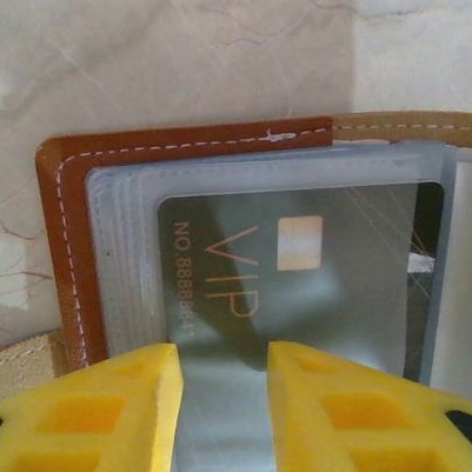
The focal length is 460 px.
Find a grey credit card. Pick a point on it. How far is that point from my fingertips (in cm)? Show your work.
Where the fingertips would meet: at (220, 365), depth ≈ 9.3 cm
Grey credit card: at (308, 266), depth ≈ 9.0 cm
Ahead = object depth - fingertip depth = 9.0 - 9.3 = -0.3 cm
Right of the fingertips ≈ 1.7 cm
Down from the fingertips ≈ -2.0 cm
Total distance = √(ahead² + right² + down²) = √((-0.3)² + 1.7² + (-2.0)²) = 2.6 cm
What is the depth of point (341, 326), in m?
0.10
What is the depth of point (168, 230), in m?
0.08
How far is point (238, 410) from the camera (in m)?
0.10
